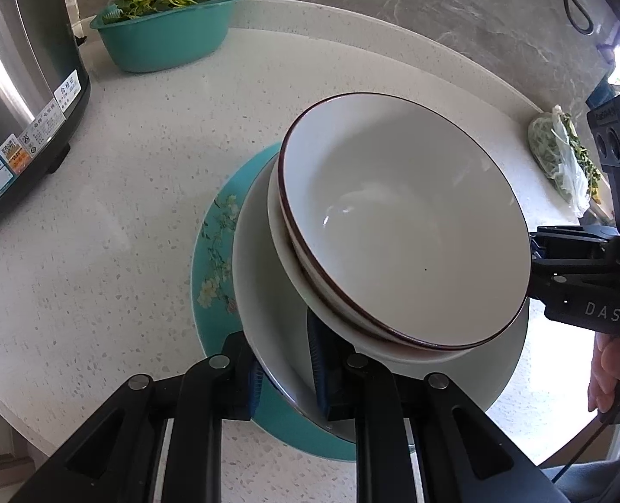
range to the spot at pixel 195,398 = 2.3 in
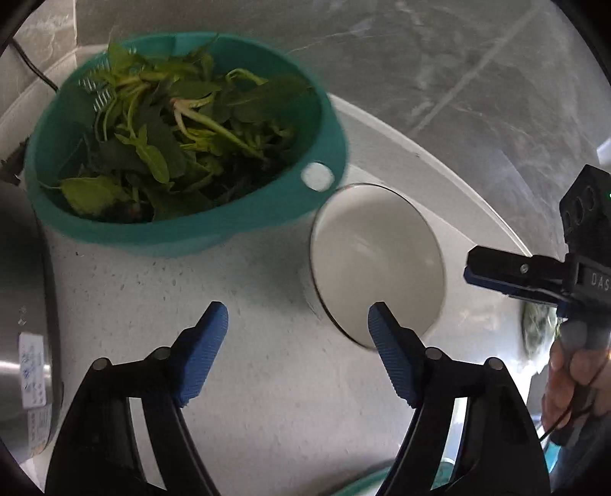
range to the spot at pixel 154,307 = 6.9 in
